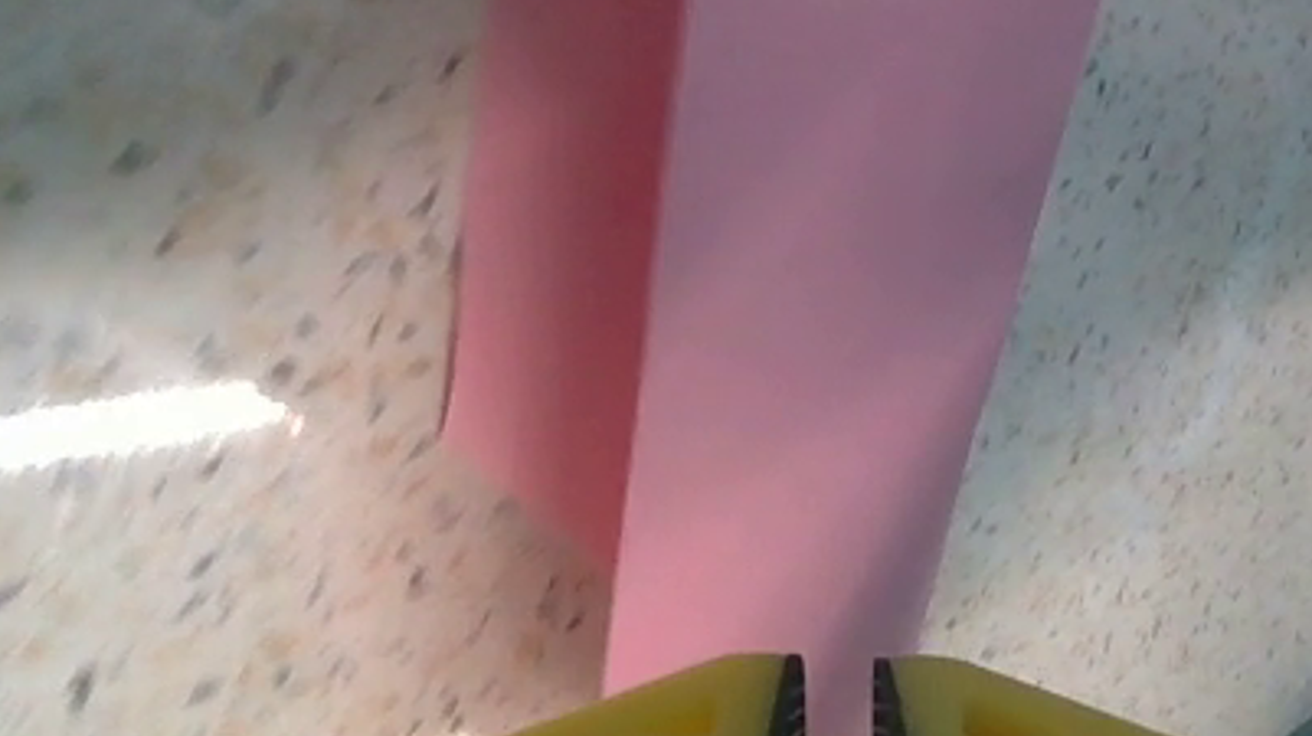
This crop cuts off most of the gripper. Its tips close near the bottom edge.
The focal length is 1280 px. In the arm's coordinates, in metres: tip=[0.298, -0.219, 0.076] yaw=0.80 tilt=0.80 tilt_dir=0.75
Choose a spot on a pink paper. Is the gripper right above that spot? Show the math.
Pink paper: pixel (862, 11)
Going straight down, the gripper lands at: (397, 361)
Gap right in the picture ≈ 0.058 m
Gap up in the picture ≈ 0.028 m
Picture right, in the arm's axes = (cos(yaw), sin(yaw)) = (cos(0.80), sin(0.80)) = (0.697, 0.717)
Picture up, in the arm's axes = (-sin(yaw), cos(yaw)) = (-0.717, 0.697)
Move = gap right × picture right + gap up × picture up = 0.058 × (0.697, 0.717) + 0.028 × (-0.717, 0.697) = (0.020, 0.061) m
Goal = tip + move = (0.298, -0.219) + (0.020, 0.061) = (0.318, -0.158) m
Length of the move = √(0.020² + 0.061²) = 0.064 m
Lined up (within 0.02 m)? 0.064 ≥ 0.02, so no
